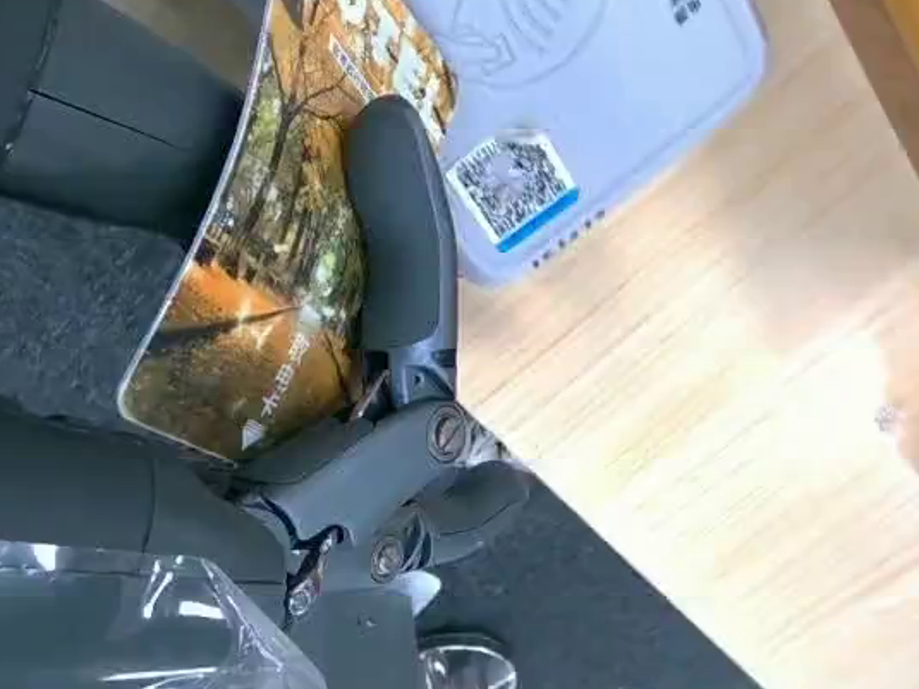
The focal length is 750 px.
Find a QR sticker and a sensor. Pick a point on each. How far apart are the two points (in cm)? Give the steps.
QR sticker: pixel (512, 188), depth ≈ 16.1 cm
Sensor: pixel (605, 18), depth ≈ 14.9 cm
Offset across the image ≈ 3.6 cm
Depth offset = 16.1 − 14.9 = 1.2 cm
Straight-line distance = √(offset across the image² + depth offset²) = √(3.6² + 1.2²) = 3.8 cm
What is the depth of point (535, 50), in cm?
14.9
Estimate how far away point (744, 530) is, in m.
0.274
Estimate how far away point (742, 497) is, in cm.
26.6
